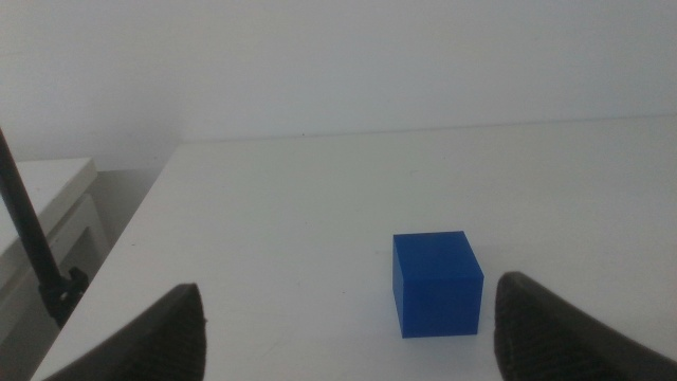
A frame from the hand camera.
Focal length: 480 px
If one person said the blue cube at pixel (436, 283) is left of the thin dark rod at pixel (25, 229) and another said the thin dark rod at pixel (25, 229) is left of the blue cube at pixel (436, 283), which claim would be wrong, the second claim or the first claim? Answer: The first claim
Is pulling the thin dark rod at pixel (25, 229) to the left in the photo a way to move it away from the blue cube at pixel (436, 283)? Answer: Yes
